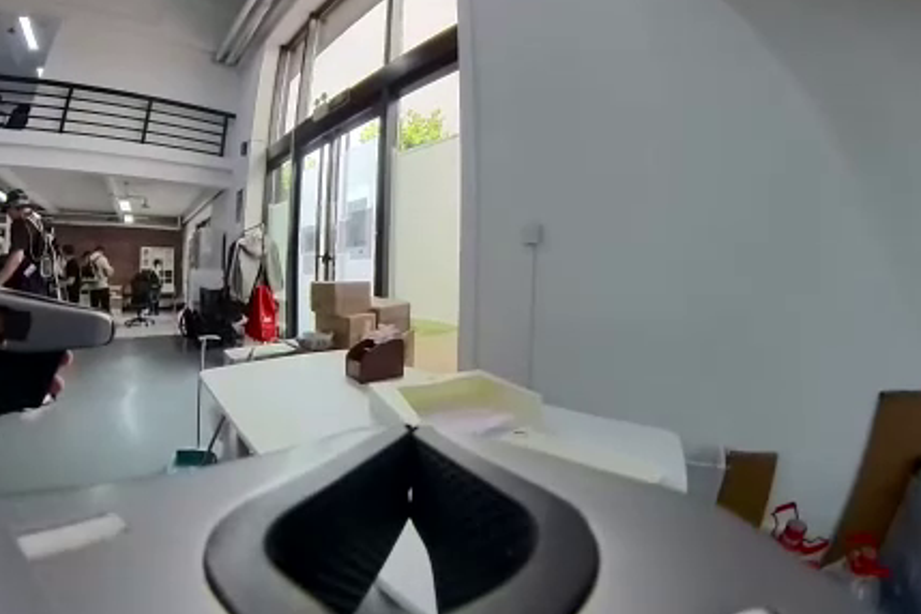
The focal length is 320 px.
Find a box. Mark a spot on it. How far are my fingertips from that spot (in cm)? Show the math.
Where the fingertips would meet: at (394, 422), depth ≈ 10.7 cm
Box: at (333, 297), depth ≈ 163.8 cm
Forward = object depth - fingertip depth = 163.8 - 10.7 = 153.1 cm
Right of the fingertips ≈ -40.8 cm
Down from the fingertips ≈ 9.2 cm
Straight-line distance = √(forward² + right² + down²) = √(153.1² + (-40.8)² + 9.2²) = 158.7 cm
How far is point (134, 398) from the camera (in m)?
2.312
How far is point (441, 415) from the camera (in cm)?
68.6
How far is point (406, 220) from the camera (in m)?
2.376
